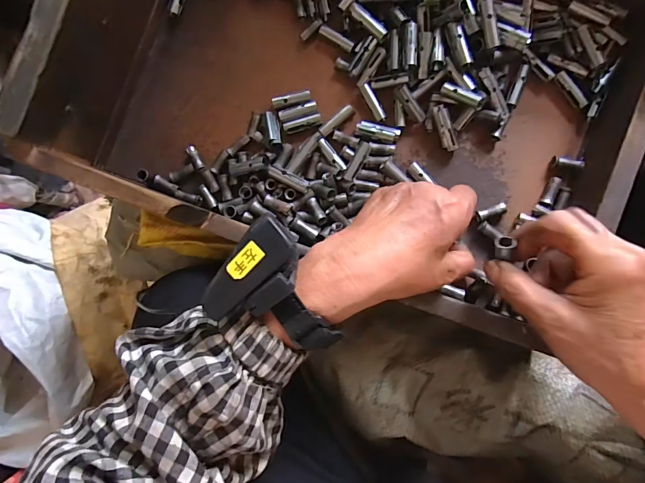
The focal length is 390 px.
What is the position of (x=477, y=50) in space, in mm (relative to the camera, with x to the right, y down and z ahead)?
(131, -162, 330)

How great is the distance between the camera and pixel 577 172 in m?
0.336

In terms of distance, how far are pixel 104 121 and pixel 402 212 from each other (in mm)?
302

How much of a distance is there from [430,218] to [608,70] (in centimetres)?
21.9

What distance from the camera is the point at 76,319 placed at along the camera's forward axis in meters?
0.531

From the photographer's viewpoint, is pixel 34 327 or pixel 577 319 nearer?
pixel 577 319

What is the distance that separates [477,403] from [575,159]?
232mm

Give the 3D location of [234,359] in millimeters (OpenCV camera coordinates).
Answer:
(-57, 76, 251)

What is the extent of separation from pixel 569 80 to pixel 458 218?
0.627ft

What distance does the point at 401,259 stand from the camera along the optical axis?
0.256 meters

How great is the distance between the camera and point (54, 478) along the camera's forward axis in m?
0.216

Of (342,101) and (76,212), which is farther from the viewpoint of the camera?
(76,212)

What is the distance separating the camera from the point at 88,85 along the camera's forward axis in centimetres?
34.2

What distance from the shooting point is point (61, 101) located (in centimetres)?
31.7

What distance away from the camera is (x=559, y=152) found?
34.4 cm

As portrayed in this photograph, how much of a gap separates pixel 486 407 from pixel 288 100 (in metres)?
0.329

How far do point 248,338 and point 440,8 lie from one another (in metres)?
0.320

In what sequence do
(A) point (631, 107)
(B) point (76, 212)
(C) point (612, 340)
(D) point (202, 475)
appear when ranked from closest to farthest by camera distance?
(C) point (612, 340) → (D) point (202, 475) → (A) point (631, 107) → (B) point (76, 212)

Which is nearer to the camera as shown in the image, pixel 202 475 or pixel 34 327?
pixel 202 475

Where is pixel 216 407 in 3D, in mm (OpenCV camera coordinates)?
(-66, 104, 244)

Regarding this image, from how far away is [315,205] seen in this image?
1.141ft

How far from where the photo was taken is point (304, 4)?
371 mm

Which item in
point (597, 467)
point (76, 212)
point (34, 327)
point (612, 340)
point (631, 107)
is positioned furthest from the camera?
point (76, 212)
